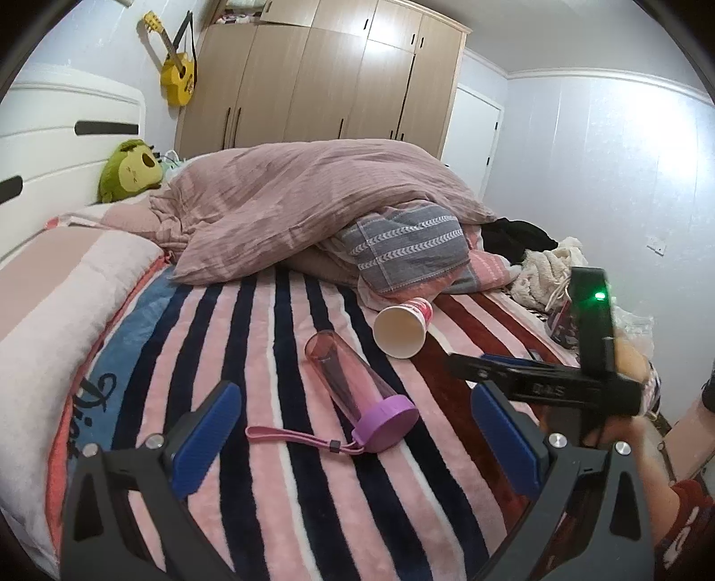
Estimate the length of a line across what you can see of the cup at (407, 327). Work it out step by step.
Real span ≈ 8.0 cm
Opposite edges: (375, 318), (426, 333)
Span in the image = √((426 - 375)² + (333 - 318)²) = 53 px
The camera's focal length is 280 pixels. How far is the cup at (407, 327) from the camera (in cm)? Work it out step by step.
Distance from the camera = focal length · real span / span in the image = 280 · 8.0 / 53 = 42.3 cm
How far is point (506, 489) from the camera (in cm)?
23.1
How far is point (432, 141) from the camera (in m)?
1.962
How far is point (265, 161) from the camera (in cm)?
62.5
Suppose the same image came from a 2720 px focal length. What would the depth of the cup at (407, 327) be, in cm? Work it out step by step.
Distance from the camera = focal length · real span / span in the image = 2720 · 8.0 / 53 = 410.6 cm
